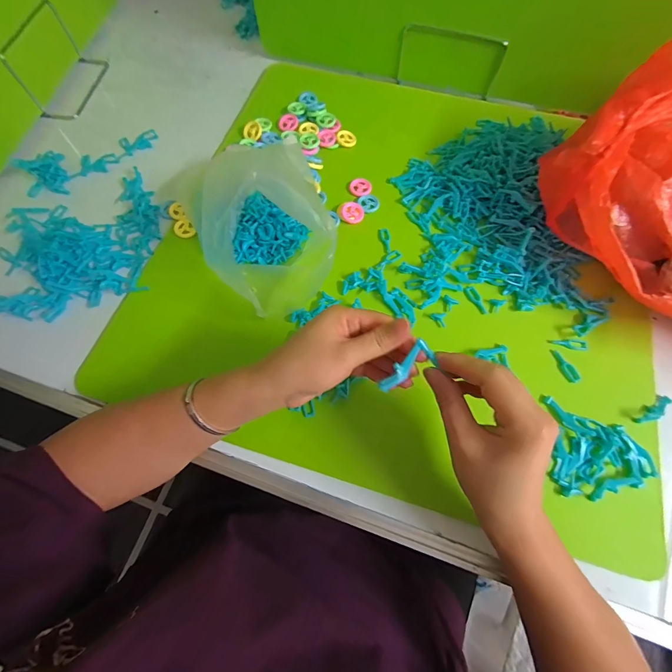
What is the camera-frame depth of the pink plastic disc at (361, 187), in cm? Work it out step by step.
Edges: (348, 187), (372, 187)
True size across the line of sight ≈ 3.4 cm
Size in pixels = 372 - 348 = 24 px
Focal length ≈ 330 px
Depth = focal length * true size / size in pixels = 330 * 3.4 / 24 = 46.8 cm
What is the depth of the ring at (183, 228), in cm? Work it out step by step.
Edges: (172, 229), (195, 229)
True size across the line of sight ≈ 2.9 cm
Size in pixels = 195 - 172 = 23 px
Depth = focal length * true size / size in pixels = 330 * 2.9 / 23 = 41.6 cm
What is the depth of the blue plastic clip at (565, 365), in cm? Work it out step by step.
Edges: (550, 350), (577, 382)
True size across the line of sight ≈ 4.7 cm
Size in pixels = sqrt((577 - 550)^2 + (382 - 350)^2) = 42 px
Depth = focal length * true size / size in pixels = 330 * 4.7 / 42 = 36.9 cm
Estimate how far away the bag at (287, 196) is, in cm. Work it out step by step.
Edges: (225, 150), (300, 308)
True size across the line of sight ≈ 18.7 cm
Size in pixels = sqrt((300 - 225)^2 + (308 - 150)^2) = 175 px
Depth = focal length * true size / size in pixels = 330 * 18.7 / 175 = 35.3 cm
